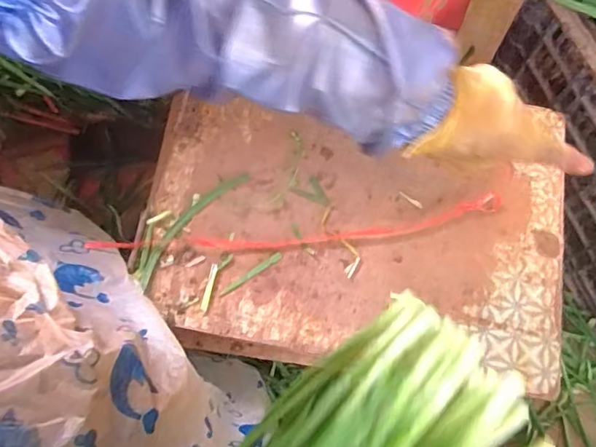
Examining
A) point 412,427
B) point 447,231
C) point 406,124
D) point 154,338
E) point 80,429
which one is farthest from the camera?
point 447,231

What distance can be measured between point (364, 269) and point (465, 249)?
10.7 cm

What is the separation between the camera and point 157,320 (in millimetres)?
454

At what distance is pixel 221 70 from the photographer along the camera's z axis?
0.993ft

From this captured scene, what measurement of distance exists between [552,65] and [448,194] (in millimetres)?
293

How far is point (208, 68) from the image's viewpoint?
0.30 metres

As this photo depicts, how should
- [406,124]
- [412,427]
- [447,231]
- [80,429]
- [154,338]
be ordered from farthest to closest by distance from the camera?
[447,231]
[154,338]
[406,124]
[80,429]
[412,427]

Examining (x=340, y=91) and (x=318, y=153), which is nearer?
(x=340, y=91)

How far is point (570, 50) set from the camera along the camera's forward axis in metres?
0.64

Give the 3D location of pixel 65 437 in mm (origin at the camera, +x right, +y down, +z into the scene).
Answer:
(-137, 126, 300)

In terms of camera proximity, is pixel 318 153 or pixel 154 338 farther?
pixel 318 153

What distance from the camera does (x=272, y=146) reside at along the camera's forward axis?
0.56 metres

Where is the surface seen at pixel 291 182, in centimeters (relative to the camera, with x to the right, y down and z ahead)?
(-0.7, -4.4, 55.2)

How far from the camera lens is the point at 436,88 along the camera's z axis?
0.33m

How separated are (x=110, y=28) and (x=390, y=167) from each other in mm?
351

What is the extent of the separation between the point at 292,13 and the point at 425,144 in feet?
0.43

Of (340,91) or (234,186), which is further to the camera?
(234,186)

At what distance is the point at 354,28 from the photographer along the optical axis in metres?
0.32

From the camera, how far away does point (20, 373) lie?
305 millimetres

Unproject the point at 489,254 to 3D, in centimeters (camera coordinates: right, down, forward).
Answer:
(19.7, 3.2, 52.5)

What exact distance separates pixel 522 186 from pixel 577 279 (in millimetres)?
310

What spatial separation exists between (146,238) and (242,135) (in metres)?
0.15

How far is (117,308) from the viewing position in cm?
46.6
